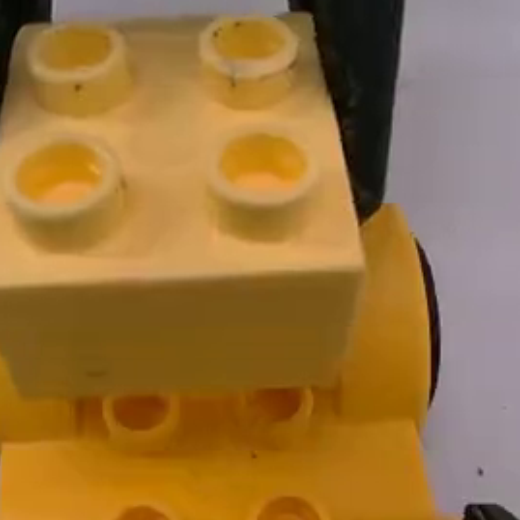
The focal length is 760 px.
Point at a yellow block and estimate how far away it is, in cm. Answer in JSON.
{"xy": [169, 240], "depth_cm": 6.6}
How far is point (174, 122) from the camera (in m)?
0.07
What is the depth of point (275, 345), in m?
0.07
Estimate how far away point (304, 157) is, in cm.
6.8
